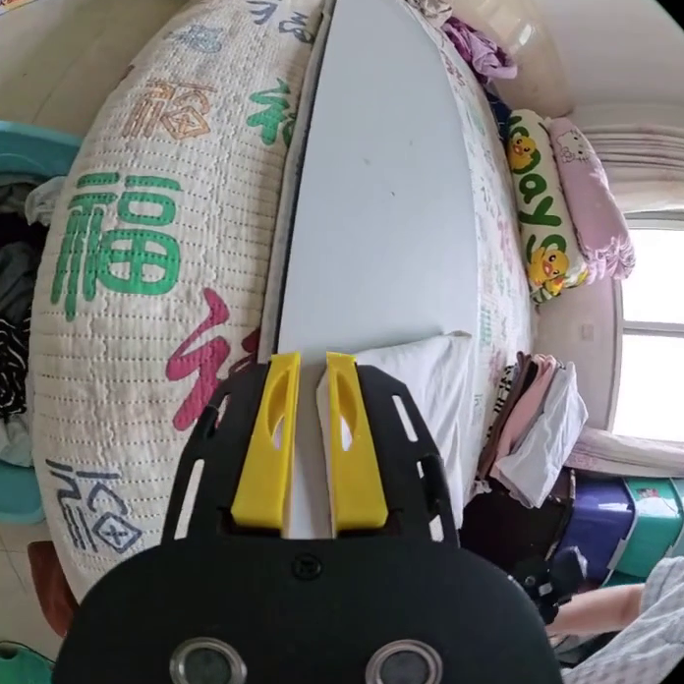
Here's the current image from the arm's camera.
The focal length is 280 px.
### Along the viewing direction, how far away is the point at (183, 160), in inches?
6.4 in

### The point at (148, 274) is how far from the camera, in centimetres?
15.2 cm

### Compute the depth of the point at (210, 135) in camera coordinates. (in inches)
7.0 in

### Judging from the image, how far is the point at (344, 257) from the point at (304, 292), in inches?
2.3 in

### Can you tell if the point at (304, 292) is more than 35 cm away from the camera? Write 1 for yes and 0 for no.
0

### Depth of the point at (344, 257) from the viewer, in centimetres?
25.2 cm

